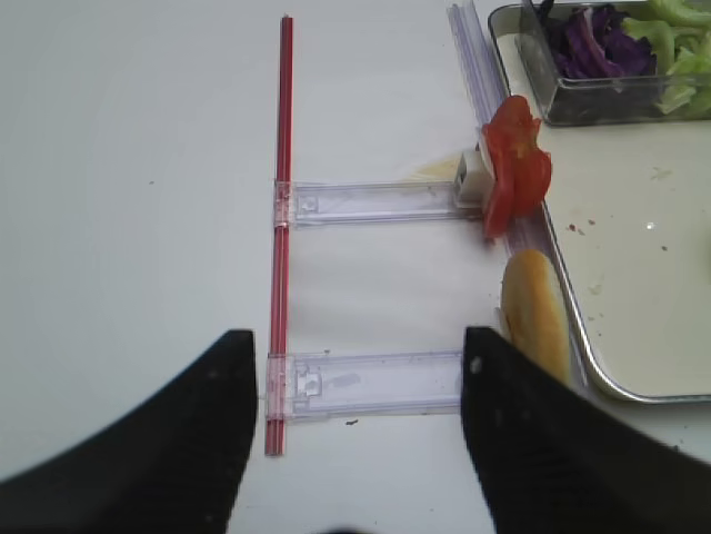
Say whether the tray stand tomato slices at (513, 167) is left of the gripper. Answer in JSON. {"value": false}
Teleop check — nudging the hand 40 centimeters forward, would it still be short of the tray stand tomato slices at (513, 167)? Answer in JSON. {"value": false}
